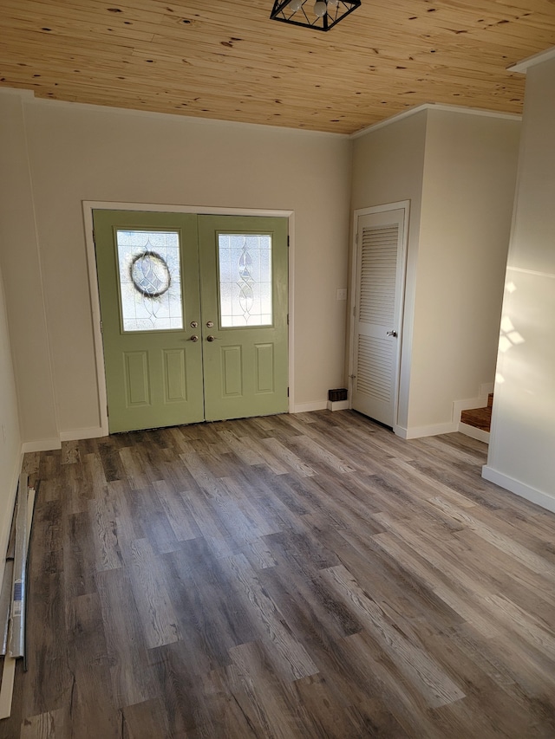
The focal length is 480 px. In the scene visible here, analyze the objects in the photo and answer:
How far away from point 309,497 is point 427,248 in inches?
92.1

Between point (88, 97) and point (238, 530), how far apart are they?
3.41 metres

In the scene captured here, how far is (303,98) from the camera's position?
146 inches

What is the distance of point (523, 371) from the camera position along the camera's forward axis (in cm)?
315

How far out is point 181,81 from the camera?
132 inches

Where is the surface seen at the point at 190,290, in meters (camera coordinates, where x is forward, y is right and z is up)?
(4.50, -0.82, 0.74)

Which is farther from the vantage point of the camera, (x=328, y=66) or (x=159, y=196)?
(x=159, y=196)

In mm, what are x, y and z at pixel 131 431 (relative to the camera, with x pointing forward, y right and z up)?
(4555, -1390, -594)

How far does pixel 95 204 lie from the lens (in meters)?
4.06

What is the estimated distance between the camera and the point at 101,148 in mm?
4000

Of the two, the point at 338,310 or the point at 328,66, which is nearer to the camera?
the point at 328,66

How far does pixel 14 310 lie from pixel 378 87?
129 inches

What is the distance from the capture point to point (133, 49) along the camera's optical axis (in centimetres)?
282

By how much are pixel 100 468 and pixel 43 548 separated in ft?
3.63

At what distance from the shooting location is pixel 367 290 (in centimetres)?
482

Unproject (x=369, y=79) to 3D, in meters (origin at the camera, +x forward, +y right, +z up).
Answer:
(3.29, 0.64, 2.00)

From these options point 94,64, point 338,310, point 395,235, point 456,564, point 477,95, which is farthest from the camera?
point 338,310

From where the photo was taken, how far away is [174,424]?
15.5 feet

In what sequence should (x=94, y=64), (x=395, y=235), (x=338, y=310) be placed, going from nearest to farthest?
(x=94, y=64) < (x=395, y=235) < (x=338, y=310)

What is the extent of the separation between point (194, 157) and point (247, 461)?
2.74 m

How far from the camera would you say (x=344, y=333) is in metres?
5.27

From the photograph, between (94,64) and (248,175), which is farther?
(248,175)

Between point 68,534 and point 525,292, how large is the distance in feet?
10.6
